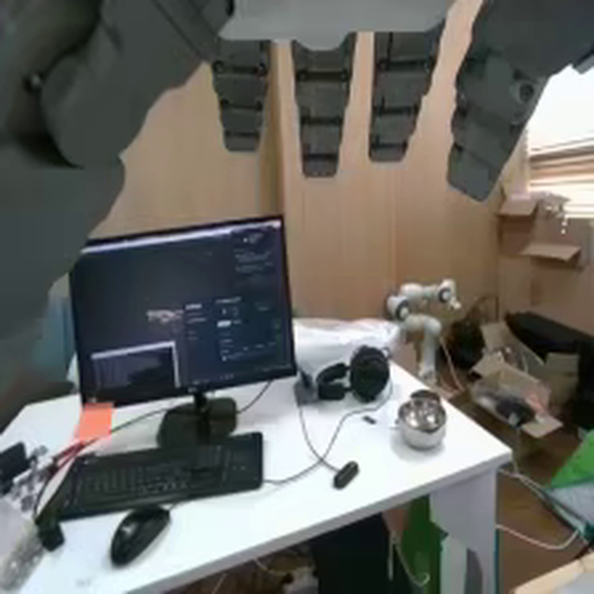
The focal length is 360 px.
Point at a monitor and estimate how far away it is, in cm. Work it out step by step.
Location: (186, 311)
Edges: (74, 338), (291, 320)
Size in the image = sqrt((291 - 74)**2 + (338 - 320)**2) = 218 px
Real size ~ 54.0 cm
Distance from the camera = focal length * real size / size in the image = 360 * 54.0 / 218 = 89.2 cm
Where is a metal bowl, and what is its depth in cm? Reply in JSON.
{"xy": [420, 420], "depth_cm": 82.4}
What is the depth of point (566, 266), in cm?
274.0
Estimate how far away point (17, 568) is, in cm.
59.6
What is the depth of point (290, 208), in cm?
250.1
